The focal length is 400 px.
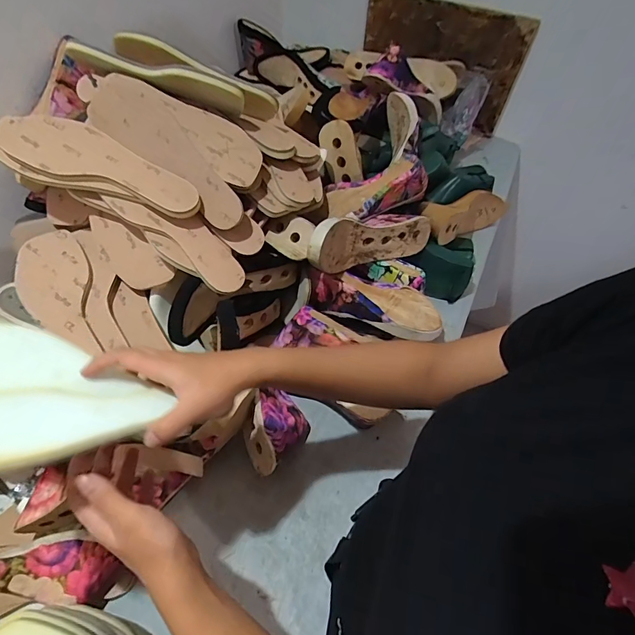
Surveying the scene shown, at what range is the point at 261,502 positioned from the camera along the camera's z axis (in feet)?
1.816

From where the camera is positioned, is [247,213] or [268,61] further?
[268,61]

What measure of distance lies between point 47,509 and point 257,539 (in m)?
0.251

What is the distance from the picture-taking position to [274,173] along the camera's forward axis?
58.7cm

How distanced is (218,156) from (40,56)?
0.310m

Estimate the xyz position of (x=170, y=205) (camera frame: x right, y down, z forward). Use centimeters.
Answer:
(-18.6, -14.1, 50.7)

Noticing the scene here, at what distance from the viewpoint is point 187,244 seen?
1.723 ft

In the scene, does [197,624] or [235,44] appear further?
[235,44]

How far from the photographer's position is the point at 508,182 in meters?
1.101

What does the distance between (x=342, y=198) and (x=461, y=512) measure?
0.479 meters

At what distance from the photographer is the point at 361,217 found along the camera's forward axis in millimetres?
656

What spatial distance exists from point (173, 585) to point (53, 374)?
0.202m

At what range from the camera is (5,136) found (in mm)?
499

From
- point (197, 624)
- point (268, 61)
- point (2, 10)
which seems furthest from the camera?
point (268, 61)

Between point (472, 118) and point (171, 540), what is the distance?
99.8cm

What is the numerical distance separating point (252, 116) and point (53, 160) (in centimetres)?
27.4

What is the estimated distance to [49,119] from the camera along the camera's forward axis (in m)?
0.517

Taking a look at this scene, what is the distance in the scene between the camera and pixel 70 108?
22.14 inches

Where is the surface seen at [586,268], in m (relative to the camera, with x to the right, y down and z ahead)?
(0.843, -0.152, 1.253)

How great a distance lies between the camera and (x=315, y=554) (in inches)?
20.21

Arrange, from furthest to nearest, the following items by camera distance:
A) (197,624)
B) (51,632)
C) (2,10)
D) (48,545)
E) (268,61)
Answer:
(268,61) > (2,10) > (48,545) > (51,632) > (197,624)

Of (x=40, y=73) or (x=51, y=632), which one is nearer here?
(x=51, y=632)

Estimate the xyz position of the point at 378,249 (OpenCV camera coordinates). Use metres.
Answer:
(0.097, -0.109, 0.638)
